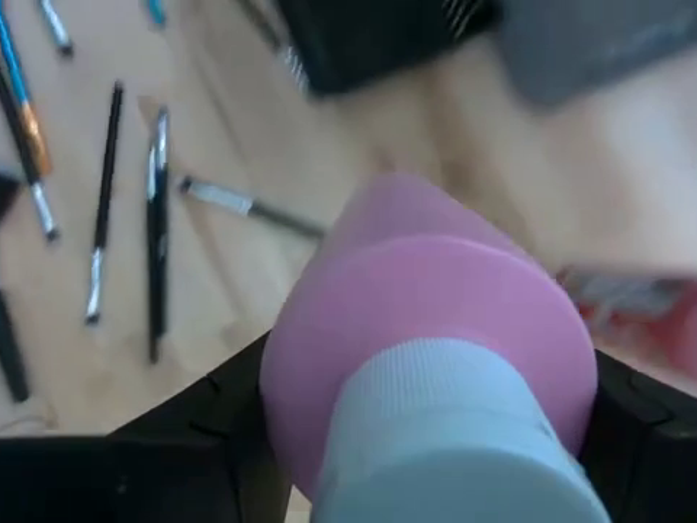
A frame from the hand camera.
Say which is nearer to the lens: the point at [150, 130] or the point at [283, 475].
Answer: point at [283, 475]
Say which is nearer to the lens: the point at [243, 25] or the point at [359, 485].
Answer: point at [359, 485]
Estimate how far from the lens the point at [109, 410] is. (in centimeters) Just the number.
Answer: 30.8
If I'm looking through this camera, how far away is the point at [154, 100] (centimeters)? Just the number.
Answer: 30.2
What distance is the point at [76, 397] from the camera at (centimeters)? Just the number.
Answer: 30.9
